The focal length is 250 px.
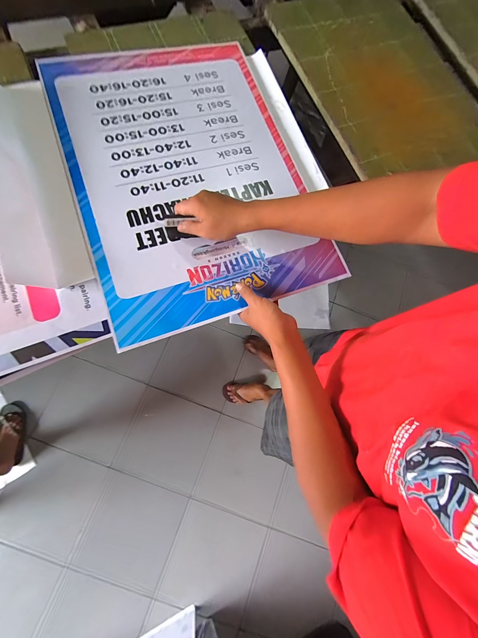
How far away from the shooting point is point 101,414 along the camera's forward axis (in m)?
1.180

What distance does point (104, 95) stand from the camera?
0.488 meters

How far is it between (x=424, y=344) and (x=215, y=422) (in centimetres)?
116.4

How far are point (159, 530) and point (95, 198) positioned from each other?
1.625 metres

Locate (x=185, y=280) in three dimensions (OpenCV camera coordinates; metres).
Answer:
(-0.093, -0.066, 0.428)

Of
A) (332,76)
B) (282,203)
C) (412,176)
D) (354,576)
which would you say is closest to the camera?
(354,576)

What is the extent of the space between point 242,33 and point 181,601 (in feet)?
6.555

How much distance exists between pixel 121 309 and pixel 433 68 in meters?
1.038

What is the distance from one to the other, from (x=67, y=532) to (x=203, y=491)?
0.622 meters

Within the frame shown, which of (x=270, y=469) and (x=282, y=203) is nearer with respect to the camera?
(x=282, y=203)

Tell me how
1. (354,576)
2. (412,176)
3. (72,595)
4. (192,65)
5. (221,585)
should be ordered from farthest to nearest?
(221,585), (72,595), (192,65), (412,176), (354,576)

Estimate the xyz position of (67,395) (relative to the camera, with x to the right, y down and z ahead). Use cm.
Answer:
(-80.0, 35.5, 114.8)

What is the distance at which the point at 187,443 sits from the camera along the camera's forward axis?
1235 millimetres

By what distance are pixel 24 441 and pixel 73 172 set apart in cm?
123.7

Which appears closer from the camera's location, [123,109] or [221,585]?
[123,109]

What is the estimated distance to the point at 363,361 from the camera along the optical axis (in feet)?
1.155

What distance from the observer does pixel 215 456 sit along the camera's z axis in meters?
1.239

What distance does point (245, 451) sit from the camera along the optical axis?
4.127ft

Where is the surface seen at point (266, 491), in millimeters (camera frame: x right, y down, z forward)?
(133, 844, 1204)

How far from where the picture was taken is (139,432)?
1.200m

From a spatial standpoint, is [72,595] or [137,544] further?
[137,544]

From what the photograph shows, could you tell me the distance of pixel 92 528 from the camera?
1.173 metres

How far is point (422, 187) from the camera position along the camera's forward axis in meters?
0.282
